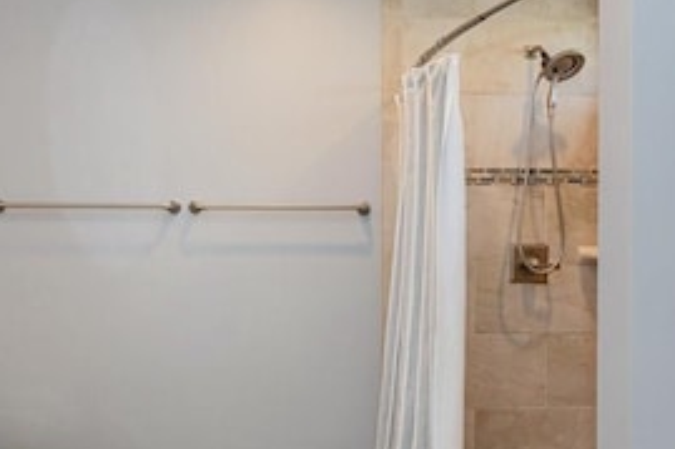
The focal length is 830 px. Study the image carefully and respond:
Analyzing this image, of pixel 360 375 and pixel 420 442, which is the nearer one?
pixel 420 442

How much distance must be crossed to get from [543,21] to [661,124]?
2014 mm

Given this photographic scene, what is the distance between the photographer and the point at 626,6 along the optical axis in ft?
4.89

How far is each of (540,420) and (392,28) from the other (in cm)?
163

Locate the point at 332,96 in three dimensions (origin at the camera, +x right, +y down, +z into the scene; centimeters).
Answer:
(-3, -49, 324)

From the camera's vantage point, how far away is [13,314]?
3.01 meters

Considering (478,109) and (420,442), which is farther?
(478,109)

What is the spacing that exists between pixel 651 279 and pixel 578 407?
1990 mm

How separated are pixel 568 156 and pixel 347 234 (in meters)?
0.92

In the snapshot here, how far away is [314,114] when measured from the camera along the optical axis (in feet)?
10.6

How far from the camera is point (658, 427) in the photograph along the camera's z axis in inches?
57.8

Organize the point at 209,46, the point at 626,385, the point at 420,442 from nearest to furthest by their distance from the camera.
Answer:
the point at 626,385
the point at 420,442
the point at 209,46

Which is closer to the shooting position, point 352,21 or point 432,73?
point 432,73

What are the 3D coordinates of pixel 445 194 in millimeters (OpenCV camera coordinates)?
(325, -91, 2592)

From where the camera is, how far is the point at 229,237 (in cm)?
315

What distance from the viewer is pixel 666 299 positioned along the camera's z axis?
4.82ft

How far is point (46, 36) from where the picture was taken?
3.05 m

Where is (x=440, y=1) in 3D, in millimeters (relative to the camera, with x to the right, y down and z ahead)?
(394, -872, 3318)

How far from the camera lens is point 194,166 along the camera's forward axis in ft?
10.3

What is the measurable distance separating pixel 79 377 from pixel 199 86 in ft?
3.89

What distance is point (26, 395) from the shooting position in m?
3.01

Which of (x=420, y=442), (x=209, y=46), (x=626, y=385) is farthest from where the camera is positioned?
(x=209, y=46)

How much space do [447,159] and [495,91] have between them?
824mm
